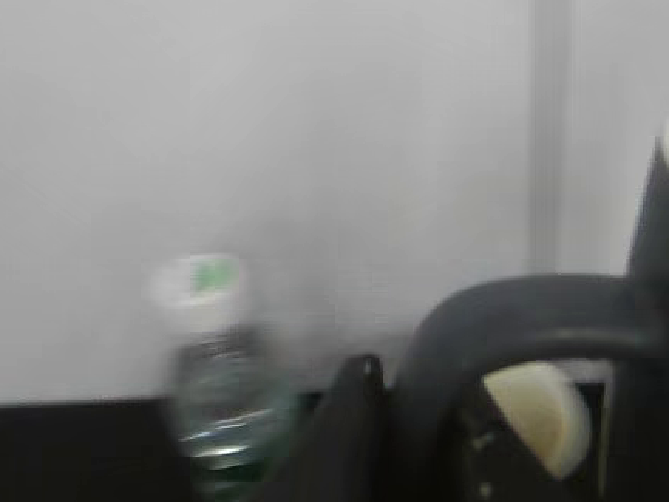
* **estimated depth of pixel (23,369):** 51.0 cm
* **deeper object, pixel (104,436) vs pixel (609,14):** Pixel (104,436)
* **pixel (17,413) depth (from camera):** 51.1 cm
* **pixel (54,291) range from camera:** 45.7 cm
